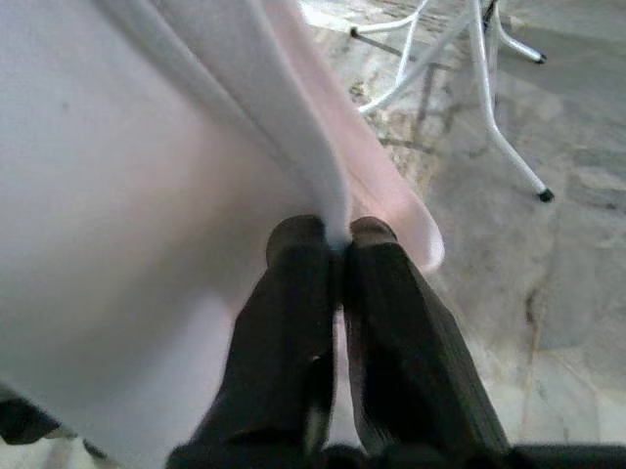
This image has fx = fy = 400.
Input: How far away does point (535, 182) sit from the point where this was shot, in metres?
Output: 0.900 m
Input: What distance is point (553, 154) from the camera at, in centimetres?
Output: 98.6 cm
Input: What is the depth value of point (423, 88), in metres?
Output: 1.115 m
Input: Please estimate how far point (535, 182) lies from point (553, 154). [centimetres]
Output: 14.9 cm
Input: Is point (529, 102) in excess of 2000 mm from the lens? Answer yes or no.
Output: no
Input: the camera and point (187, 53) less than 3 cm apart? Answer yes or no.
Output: no
